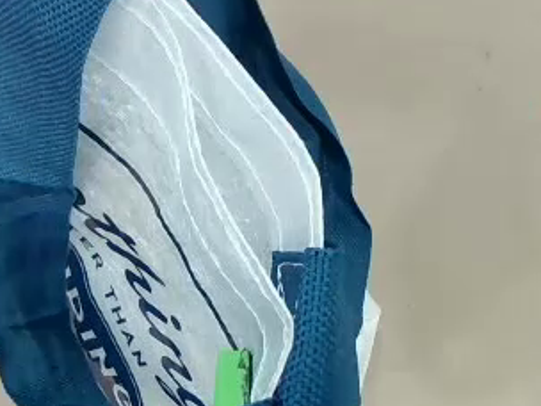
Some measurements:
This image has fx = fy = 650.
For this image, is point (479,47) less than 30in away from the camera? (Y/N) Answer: Y
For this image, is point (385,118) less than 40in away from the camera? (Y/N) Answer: Y
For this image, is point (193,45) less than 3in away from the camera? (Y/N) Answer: N
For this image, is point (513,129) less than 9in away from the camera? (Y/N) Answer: N
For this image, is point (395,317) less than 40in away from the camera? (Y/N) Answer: Y
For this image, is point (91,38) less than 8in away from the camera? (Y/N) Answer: Y
